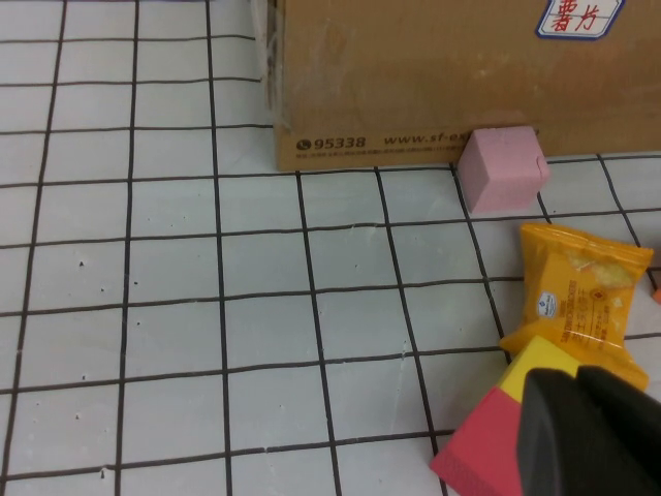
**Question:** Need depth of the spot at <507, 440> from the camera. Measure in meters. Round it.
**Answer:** It's about 0.28 m away.

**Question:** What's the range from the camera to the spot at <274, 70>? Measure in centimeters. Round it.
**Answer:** The depth is 32 cm.

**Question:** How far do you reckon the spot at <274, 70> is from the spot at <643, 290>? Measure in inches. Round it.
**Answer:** Roughly 10 in in a straight line.

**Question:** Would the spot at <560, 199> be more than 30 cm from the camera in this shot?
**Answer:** yes

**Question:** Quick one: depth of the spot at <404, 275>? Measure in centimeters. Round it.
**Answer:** About 36 cm from the camera.

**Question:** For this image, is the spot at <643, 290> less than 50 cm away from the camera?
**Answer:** yes

